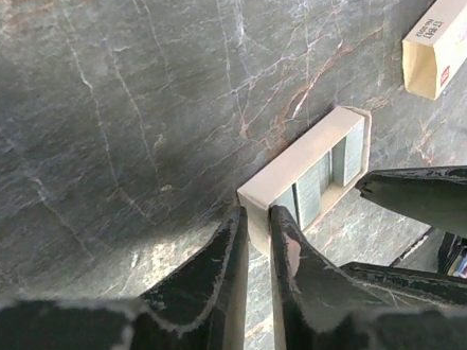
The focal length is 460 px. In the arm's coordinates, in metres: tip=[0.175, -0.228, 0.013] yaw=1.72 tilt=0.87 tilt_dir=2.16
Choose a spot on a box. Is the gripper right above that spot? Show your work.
Box: pixel (442, 40)
Going straight down, the gripper lands at: (239, 206)
Error right in the picture: about 0.103 m
Error up in the picture: about 0.037 m
Picture right, in the arm's axes = (cos(yaw), sin(yaw)) = (cos(1.72), sin(1.72)) = (-0.149, 0.989)
Picture up, in the arm's axes = (-sin(yaw), cos(yaw)) = (-0.989, -0.149)
Move = error right * picture right + error up * picture up = 0.103 * (-0.149, 0.989) + 0.037 * (-0.989, -0.149) = (-0.052, 0.096) m
Target = tip + move = (0.175, -0.228) + (-0.052, 0.096) = (0.123, -0.132) m
Distance to move = sqrt((-0.052)^2 + 0.096^2) = 0.109 m
Lined up (within 0.02 m)? 0.109 >= 0.02, so no
